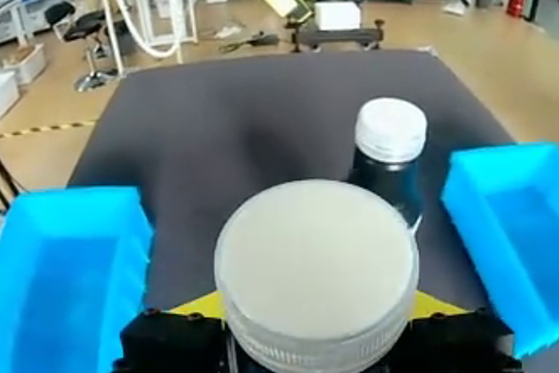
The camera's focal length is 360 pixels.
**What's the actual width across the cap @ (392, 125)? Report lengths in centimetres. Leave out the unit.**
3.9

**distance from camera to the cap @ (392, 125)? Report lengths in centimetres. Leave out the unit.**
19.7

